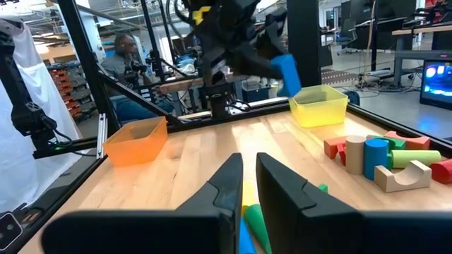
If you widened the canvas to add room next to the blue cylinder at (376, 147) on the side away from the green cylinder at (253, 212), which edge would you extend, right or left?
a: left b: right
b

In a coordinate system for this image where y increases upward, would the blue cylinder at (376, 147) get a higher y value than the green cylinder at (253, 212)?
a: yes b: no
a

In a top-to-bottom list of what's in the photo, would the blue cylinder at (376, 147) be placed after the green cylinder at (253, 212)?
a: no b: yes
a

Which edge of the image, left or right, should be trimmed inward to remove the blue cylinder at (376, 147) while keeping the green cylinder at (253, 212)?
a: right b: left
a

